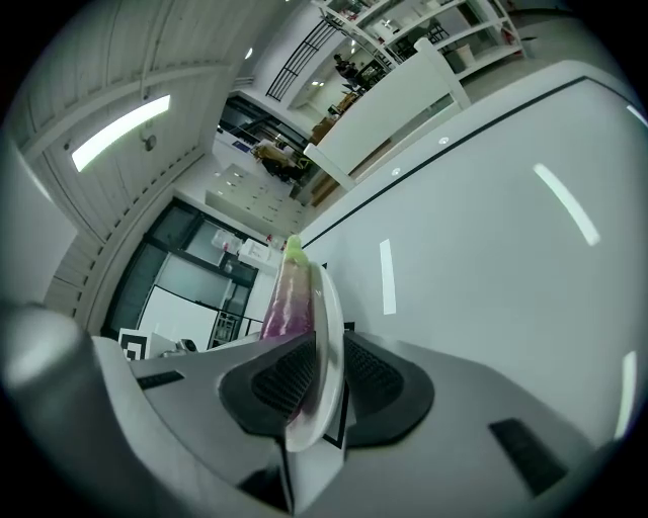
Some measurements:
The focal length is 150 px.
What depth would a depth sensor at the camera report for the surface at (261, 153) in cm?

284

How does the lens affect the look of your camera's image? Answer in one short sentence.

The wide fisheye lens curves the scene and leaves the corners black.

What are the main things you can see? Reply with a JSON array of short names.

["gripper fingers", "white plate", "purple eggplant with a green top", "white table", "shelving unit", "ceiling light", "windows", "white cabinets"]

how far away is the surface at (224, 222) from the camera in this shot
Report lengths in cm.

243

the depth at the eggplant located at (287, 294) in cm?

13

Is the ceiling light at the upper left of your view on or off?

It is on.

